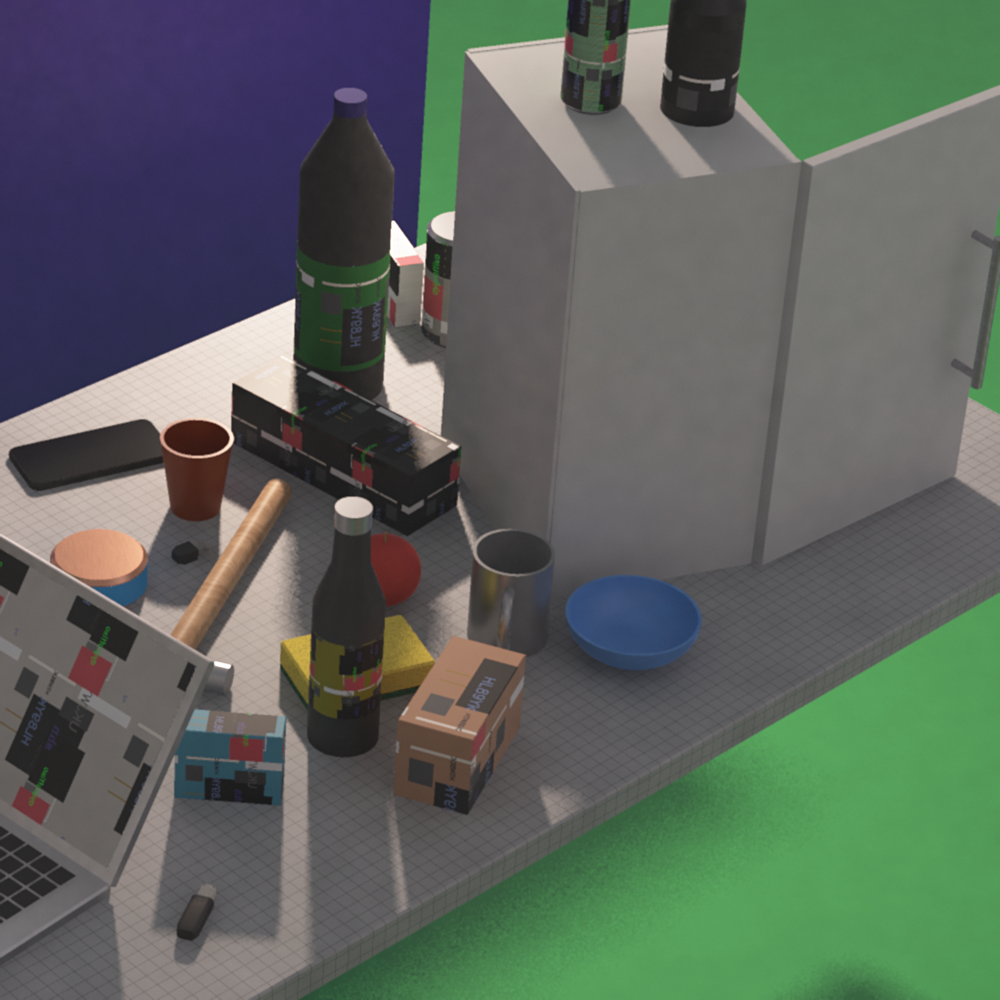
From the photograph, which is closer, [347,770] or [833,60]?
[347,770]

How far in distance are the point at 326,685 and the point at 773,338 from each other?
50.8 cm

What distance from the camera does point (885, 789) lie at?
14.139 feet

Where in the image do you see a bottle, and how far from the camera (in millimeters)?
(344, 251), 3294 millimeters

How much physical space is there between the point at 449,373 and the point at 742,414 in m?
0.315

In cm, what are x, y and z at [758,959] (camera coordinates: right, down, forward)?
(29.4, 52.2, 403.8)

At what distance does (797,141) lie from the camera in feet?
18.607

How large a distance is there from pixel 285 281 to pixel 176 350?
474 millimetres

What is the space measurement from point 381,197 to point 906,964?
49.32 inches

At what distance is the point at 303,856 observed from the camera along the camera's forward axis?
9.316 feet

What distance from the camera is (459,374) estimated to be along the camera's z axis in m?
3.264

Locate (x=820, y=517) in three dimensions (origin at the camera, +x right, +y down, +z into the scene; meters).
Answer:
(0.292, 0.016, 3.237)

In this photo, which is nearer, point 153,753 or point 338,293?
point 153,753

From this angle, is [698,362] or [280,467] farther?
[280,467]

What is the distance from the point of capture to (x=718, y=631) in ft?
10.263

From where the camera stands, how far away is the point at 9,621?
286.1cm

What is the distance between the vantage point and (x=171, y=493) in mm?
3209

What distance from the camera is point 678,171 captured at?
2.960 m

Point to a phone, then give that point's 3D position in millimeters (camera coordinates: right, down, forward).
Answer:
[88, 454], at (-380, -42, 3282)
